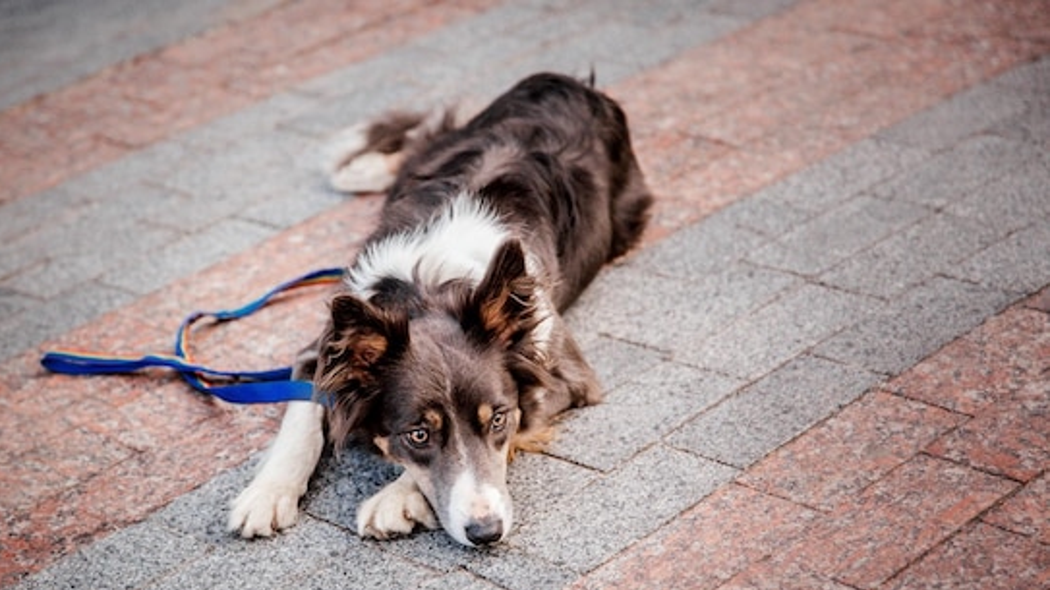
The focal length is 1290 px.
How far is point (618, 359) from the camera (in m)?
5.062
